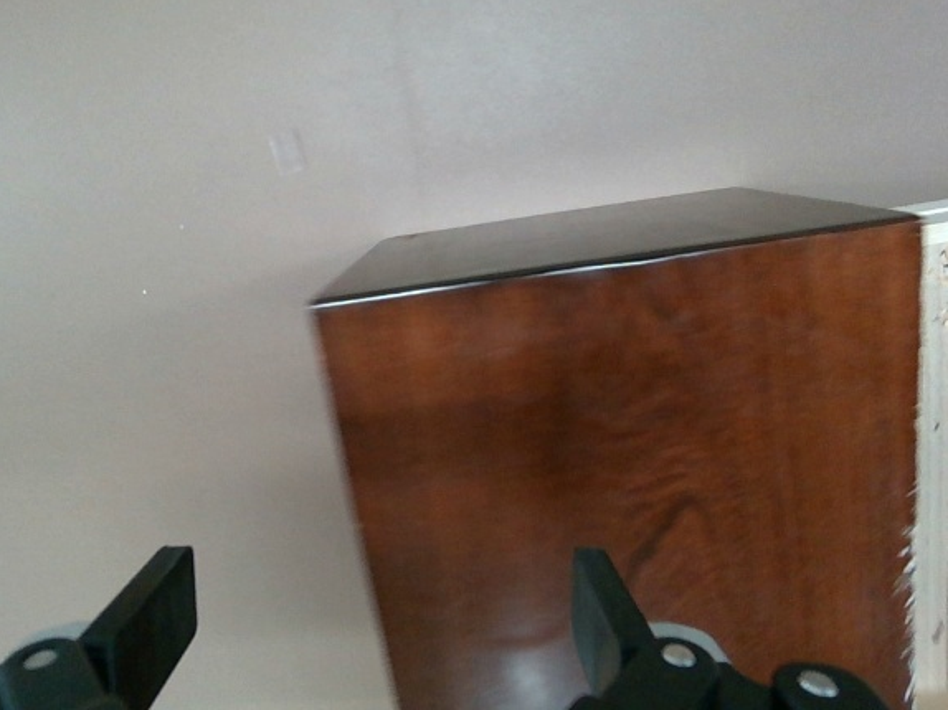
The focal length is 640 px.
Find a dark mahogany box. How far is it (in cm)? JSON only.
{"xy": [635, 463], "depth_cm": 29.1}
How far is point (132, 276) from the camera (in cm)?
51.2
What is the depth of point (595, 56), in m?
0.439
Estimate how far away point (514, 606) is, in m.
0.316
